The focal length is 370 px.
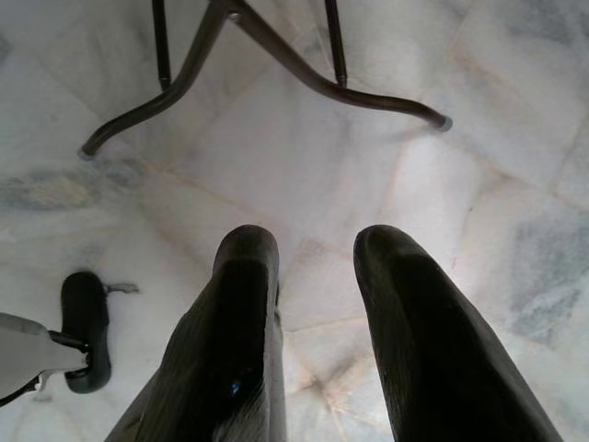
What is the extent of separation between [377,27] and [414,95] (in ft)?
0.443

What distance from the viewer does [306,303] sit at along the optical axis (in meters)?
0.633

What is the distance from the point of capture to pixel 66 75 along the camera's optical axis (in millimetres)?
658

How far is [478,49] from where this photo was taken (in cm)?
66.2

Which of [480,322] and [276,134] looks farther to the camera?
[276,134]

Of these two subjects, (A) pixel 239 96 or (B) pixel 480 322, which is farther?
(A) pixel 239 96

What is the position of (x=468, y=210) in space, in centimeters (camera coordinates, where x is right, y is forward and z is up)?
(30.1, 64.9, 1.1)

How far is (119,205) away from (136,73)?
0.760 feet

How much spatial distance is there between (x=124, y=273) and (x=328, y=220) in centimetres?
35.5

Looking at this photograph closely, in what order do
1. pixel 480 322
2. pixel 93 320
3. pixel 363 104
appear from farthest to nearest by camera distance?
pixel 93 320, pixel 363 104, pixel 480 322

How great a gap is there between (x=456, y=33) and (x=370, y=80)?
6.77 inches

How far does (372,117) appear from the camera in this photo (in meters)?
0.657

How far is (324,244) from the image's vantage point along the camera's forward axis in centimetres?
63.9

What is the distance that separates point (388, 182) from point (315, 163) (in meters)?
0.132

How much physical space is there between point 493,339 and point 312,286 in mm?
578

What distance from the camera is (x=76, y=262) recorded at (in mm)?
639

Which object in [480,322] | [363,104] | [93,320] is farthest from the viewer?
[93,320]

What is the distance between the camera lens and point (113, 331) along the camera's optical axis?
0.632 meters

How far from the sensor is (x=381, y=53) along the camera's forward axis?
0.657 m

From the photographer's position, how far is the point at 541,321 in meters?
0.635

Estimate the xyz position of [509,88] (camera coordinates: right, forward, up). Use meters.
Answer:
(0.379, 0.663, 0.225)

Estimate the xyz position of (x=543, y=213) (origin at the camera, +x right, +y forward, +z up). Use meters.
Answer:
(0.430, 0.650, 0.006)
